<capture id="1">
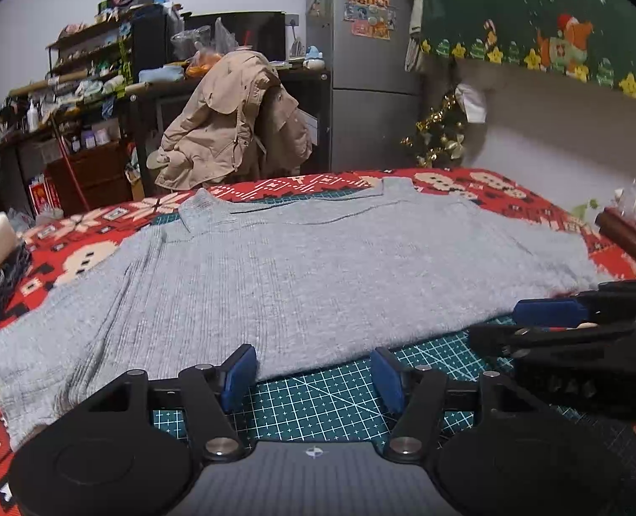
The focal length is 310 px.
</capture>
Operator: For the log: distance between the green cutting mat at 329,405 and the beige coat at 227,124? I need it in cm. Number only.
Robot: 95.5
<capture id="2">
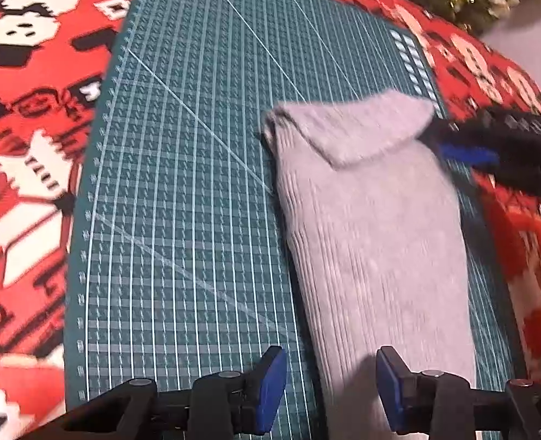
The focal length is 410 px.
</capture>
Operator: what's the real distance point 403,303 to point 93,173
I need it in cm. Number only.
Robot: 16.7
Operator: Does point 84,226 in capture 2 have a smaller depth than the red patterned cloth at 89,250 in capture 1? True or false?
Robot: true
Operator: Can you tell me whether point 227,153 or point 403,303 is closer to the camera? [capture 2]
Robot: point 403,303
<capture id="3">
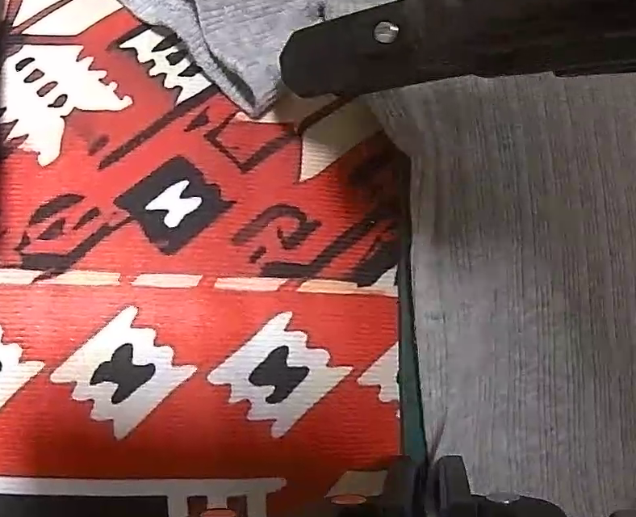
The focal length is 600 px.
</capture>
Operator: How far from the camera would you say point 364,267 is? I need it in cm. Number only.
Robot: 17.4
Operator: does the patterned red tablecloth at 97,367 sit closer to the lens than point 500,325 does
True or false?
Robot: true
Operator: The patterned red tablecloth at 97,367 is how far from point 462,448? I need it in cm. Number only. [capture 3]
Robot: 10.6
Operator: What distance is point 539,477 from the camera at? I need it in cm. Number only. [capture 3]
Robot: 16.9
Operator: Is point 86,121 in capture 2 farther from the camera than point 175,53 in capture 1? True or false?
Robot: false
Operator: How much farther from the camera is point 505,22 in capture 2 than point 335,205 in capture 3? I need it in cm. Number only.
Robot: 109.2
